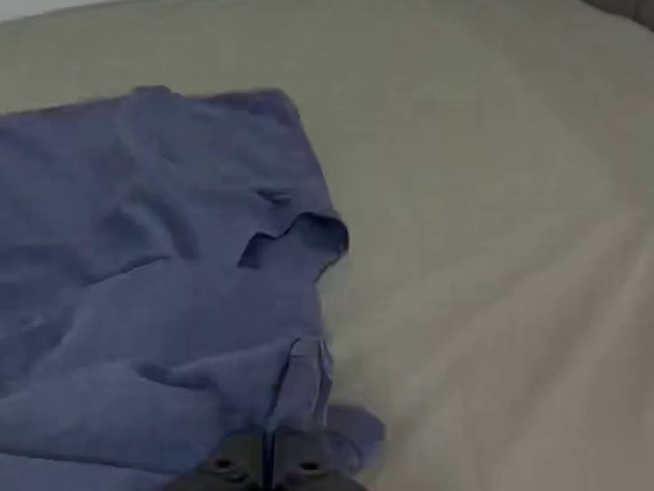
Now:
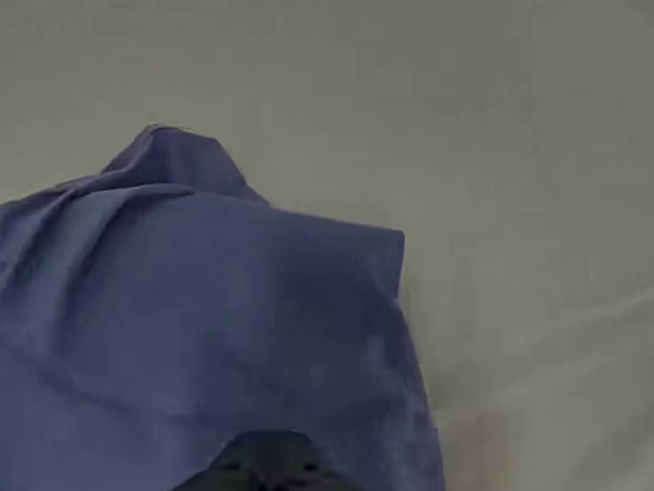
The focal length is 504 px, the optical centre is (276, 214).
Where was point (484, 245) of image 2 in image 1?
[354, 183]
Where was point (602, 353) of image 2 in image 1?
[425, 225]
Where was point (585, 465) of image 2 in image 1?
[415, 273]
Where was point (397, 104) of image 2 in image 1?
[309, 124]
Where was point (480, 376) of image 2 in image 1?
[350, 237]
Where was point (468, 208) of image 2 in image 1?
[347, 168]
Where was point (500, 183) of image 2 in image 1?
[368, 156]
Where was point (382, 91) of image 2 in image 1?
[300, 119]
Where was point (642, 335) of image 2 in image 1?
[454, 217]
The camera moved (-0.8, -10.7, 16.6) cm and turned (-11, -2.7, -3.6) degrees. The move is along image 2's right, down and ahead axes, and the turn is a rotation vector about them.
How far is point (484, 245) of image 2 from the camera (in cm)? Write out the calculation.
Same point in image 1: (354, 183)
Lens distortion: too large to triangulate
Depth ≈ 21.0 cm
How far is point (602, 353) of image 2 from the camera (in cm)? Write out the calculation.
Same point in image 1: (425, 225)
Lens distortion: too large to triangulate
Depth ≈ 17.2 cm
